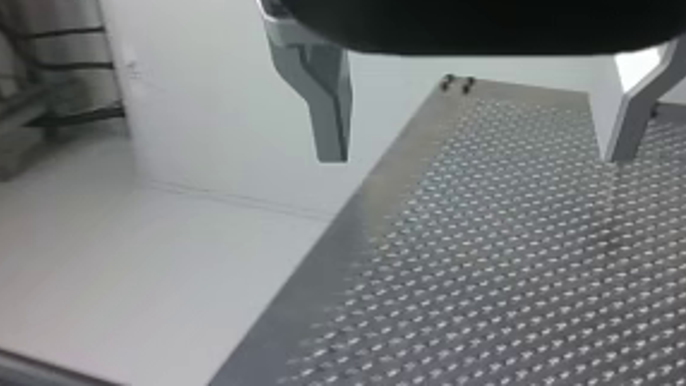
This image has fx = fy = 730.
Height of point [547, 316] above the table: 0.0 cm
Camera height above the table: 42.4 cm
